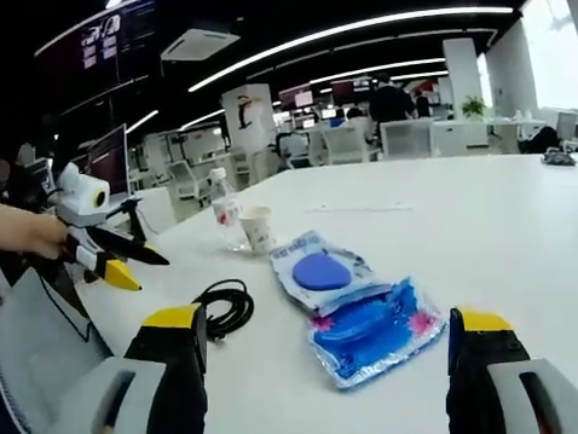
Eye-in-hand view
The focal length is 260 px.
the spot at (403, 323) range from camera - 23.7 centimeters.
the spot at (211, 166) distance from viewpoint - 478.9 centimeters.
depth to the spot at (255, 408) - 19.3 centimeters.
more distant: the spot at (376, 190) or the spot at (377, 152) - The spot at (377, 152).
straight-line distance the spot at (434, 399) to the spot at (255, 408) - 16.2 centimeters.
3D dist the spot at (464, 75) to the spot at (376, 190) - 543.4 centimeters.
